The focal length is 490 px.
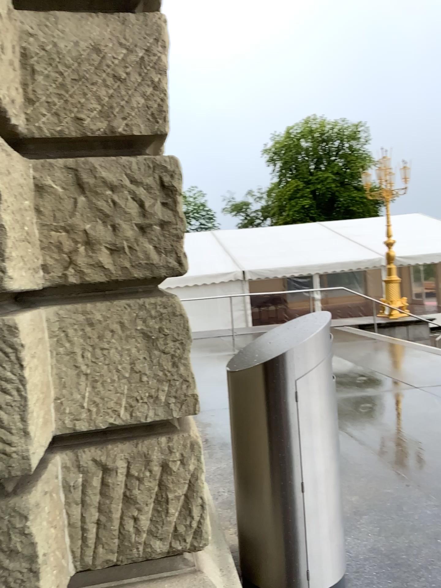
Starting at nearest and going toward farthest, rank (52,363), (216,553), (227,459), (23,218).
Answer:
(23,218), (52,363), (216,553), (227,459)

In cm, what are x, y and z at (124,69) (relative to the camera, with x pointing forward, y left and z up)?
(170, 34, 77)

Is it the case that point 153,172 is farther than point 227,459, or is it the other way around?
point 227,459

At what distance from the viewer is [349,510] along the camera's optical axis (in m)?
2.98

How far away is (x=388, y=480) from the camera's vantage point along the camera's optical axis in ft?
11.0

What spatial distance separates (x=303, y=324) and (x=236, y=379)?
393 millimetres

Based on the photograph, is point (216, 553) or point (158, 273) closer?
point (158, 273)

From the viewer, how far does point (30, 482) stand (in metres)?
1.41

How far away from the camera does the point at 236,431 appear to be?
2.21m

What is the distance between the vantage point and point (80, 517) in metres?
1.73

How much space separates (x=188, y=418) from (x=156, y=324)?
1.22 ft

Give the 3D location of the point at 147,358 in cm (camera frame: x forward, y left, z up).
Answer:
(177, 27, -24)

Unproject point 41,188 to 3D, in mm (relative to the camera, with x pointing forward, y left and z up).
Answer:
(1693, 620, 358)

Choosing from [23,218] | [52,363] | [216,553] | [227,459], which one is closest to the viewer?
[23,218]

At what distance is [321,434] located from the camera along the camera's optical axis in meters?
2.14

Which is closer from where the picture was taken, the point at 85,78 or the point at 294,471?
the point at 85,78

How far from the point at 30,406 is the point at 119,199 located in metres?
0.75

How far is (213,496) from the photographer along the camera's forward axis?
11.0 ft

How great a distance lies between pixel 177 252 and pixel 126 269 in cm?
19

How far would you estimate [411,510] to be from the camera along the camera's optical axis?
9.65ft

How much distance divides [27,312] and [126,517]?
819mm

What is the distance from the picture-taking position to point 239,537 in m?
2.31

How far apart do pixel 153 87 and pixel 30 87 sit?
420 mm
